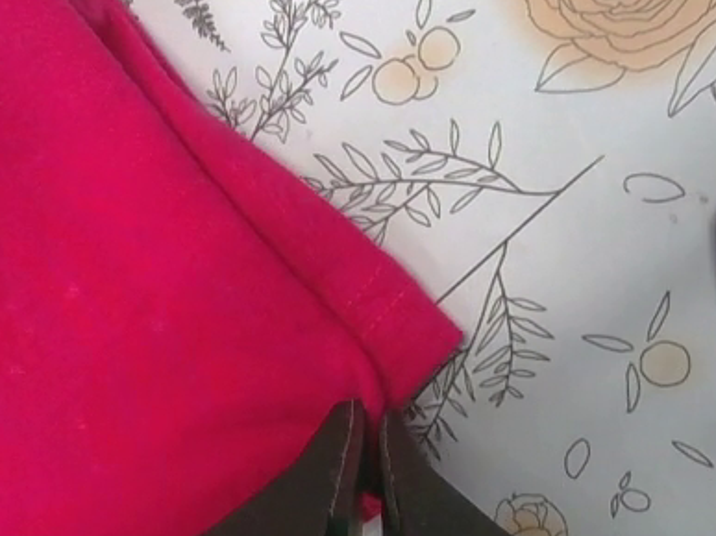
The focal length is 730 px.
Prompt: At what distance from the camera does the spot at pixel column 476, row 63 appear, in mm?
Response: 145 millimetres

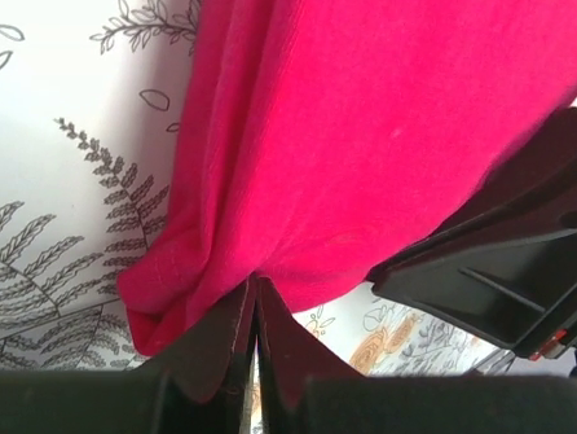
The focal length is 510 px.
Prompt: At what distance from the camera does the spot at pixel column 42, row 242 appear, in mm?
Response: 107 millimetres

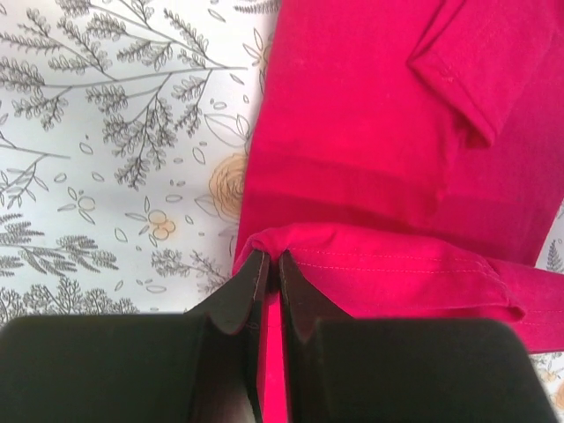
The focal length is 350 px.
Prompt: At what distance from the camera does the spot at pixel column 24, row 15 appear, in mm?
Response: 153 millimetres

